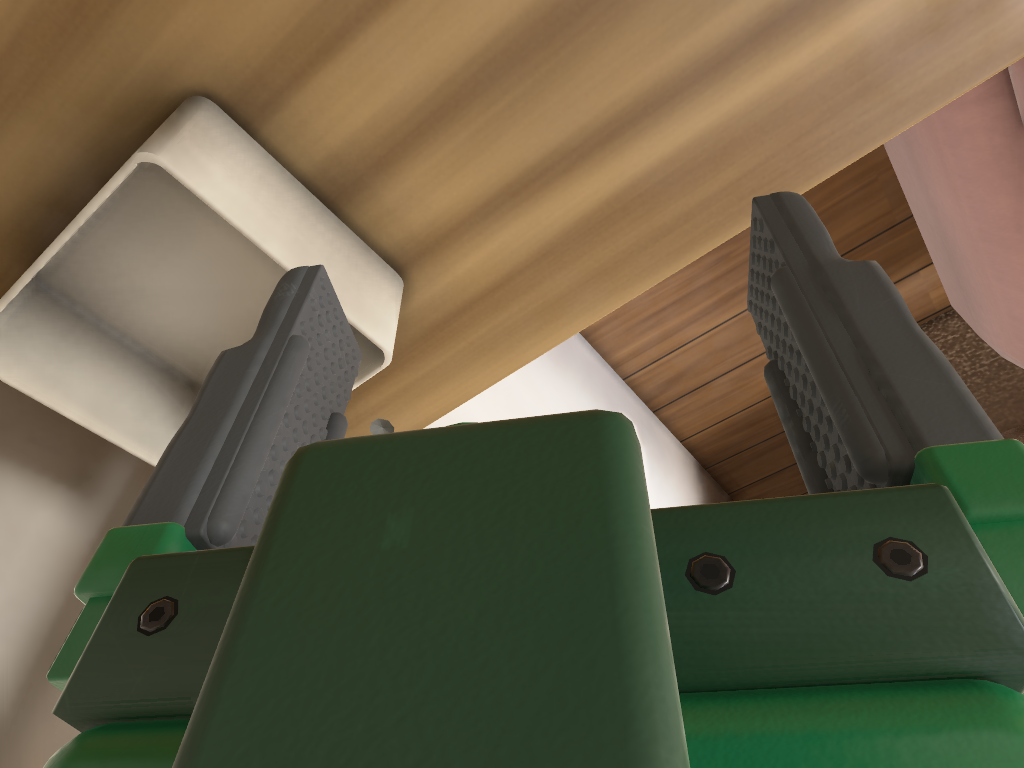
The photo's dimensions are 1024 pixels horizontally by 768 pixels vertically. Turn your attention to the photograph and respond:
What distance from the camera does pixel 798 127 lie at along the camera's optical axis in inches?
11.27

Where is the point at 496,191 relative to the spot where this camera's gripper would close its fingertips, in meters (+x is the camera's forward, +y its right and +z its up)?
(0.145, -0.013, 0.063)

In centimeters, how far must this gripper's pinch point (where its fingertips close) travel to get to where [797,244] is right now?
5.7

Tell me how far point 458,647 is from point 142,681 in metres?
0.047

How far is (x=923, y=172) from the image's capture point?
0.814 metres

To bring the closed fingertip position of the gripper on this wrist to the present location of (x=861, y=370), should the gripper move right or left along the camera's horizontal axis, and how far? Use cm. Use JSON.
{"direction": "right", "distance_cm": 4.5}

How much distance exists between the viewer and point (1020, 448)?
0.264 feet

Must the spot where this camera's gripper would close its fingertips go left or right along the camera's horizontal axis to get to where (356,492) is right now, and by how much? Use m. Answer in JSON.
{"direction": "left", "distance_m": 0.019}

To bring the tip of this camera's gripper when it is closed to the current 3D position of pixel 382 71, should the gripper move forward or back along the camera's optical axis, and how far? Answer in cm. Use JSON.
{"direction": "forward", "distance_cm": 11.0}

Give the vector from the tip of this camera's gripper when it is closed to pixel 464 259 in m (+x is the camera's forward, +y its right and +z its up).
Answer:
(0.167, -0.029, 0.037)

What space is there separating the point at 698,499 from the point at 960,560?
1.501 m

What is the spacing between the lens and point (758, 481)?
1.725m

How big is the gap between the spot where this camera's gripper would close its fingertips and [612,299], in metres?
0.192

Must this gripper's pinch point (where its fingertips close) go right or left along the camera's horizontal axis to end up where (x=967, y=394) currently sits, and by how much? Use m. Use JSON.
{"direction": "right", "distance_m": 0.055}

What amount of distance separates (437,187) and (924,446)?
250 mm

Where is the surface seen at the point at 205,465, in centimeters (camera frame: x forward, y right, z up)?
(10.8, -4.9, -1.3)

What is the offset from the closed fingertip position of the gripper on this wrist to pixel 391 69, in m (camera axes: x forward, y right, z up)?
(0.109, -0.054, 0.101)

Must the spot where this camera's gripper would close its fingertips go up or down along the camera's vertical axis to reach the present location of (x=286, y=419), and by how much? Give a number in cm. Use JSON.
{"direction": "down", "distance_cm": 3.0}

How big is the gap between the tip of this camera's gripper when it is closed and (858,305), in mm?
71

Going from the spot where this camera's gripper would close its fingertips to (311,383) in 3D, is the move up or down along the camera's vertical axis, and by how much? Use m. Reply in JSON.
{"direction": "down", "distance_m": 0.023}
